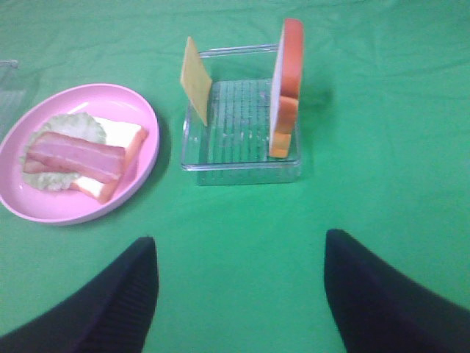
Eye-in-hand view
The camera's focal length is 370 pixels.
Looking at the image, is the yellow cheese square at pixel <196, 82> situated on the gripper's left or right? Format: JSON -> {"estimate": "left"}
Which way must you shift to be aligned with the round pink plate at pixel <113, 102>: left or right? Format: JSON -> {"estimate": "left"}
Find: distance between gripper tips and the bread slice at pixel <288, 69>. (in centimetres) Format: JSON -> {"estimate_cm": 25.6}
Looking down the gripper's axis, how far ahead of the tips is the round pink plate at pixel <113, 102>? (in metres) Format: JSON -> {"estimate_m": 0.415}
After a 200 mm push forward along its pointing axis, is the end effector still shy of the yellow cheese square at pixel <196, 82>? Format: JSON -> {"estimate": true}
